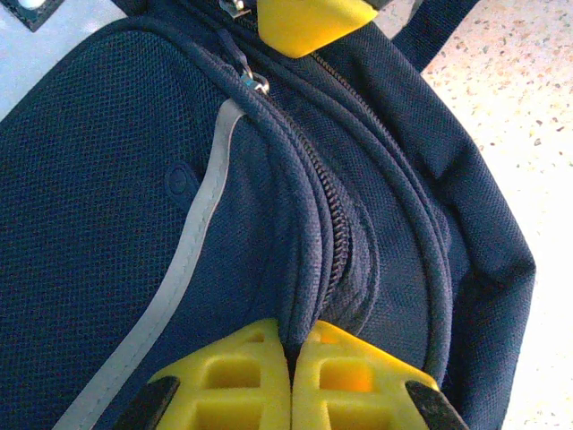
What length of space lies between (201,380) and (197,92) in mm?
86

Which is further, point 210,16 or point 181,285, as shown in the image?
point 210,16

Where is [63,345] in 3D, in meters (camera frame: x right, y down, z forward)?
(-0.072, 0.042, 0.112)

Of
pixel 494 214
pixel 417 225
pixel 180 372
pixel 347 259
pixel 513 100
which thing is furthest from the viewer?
pixel 513 100

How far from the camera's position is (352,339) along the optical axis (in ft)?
0.260

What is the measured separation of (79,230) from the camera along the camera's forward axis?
11.8cm

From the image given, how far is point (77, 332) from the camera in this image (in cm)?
11.2

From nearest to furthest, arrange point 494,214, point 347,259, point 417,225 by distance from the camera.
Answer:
point 347,259, point 417,225, point 494,214

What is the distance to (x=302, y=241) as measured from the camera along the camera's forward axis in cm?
8.2

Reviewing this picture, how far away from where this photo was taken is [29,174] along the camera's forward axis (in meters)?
0.124

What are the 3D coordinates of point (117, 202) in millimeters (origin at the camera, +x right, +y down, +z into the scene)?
(-57, -4, 118)

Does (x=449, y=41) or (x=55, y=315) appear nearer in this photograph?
(x=55, y=315)

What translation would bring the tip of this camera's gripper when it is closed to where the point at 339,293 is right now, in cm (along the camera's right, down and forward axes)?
(1.4, -1.2, 0.4)

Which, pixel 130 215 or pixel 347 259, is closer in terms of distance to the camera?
pixel 347 259

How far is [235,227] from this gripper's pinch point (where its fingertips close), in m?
0.037

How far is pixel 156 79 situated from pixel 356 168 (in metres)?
0.076

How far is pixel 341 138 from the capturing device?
12.1 centimetres

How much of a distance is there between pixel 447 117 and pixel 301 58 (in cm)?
6.2

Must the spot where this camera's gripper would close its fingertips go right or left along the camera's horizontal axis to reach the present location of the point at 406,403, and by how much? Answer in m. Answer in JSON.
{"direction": "right", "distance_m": 0.018}

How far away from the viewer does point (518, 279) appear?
135mm

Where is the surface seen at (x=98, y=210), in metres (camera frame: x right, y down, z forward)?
(-0.064, -0.001, 0.118)

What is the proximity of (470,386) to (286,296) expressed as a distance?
0.307 feet

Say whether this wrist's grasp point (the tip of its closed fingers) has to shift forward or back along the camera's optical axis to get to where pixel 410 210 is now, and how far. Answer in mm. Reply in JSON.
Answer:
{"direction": "forward", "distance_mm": 23}

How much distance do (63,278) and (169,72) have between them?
7.8 centimetres

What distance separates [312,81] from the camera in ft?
0.405

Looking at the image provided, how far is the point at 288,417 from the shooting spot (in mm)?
54

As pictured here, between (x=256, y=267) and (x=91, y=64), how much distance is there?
0.323 ft
